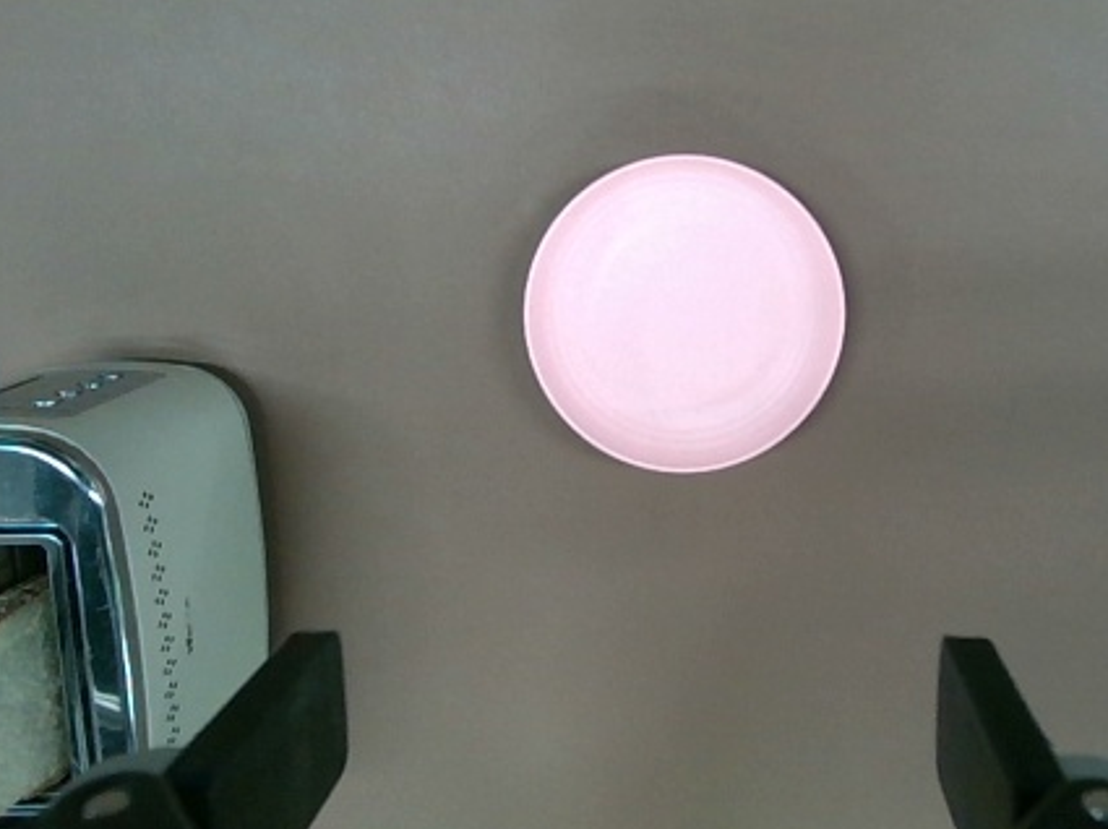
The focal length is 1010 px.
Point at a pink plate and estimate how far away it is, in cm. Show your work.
Position in the image: (686, 306)
Edges: (525, 314), (843, 314)
Size in the image = 843 - 525 = 318 px
Physical size ≈ 19.9 cm
Depth = focal length × physical size / size in the image = 1010 × 19.9 / 318 = 63.2 cm
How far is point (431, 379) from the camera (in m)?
0.657
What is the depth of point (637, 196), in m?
0.635
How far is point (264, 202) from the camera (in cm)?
63.5
